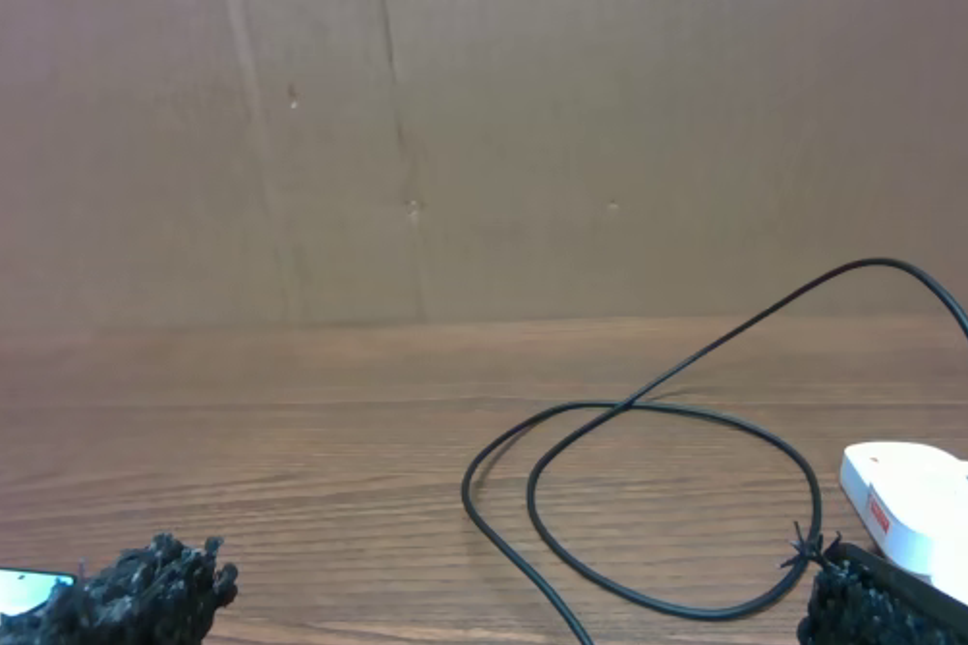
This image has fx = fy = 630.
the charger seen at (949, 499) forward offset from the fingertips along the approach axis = 15.7 centimeters.
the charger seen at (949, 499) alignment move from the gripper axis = Right: 19.6 centimeters, down: 10.9 centimeters.
